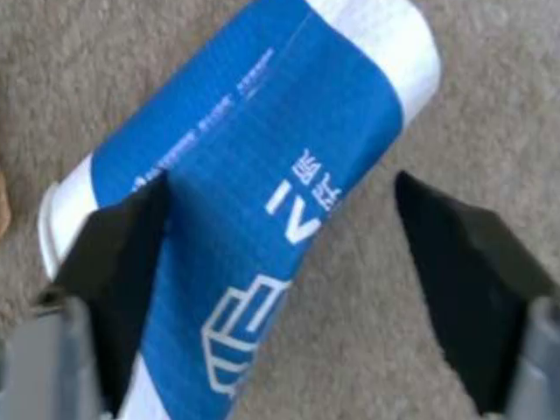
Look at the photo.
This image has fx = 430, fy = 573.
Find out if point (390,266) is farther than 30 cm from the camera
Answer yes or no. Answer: No.
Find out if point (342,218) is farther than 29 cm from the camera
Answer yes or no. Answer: No.
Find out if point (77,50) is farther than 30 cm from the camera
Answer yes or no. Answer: No.
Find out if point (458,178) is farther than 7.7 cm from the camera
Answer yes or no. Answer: Yes.
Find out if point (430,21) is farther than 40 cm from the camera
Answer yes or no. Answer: No.
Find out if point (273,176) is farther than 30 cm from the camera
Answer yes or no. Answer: No.
